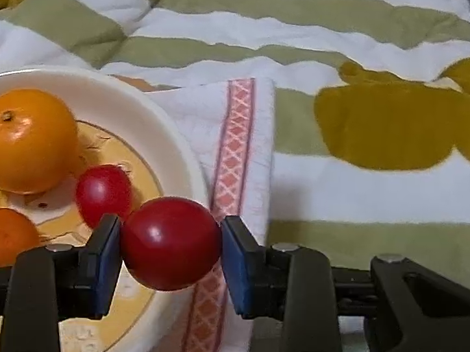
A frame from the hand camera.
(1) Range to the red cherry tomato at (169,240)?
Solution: 132 millimetres
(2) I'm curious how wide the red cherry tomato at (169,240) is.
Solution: 29 millimetres
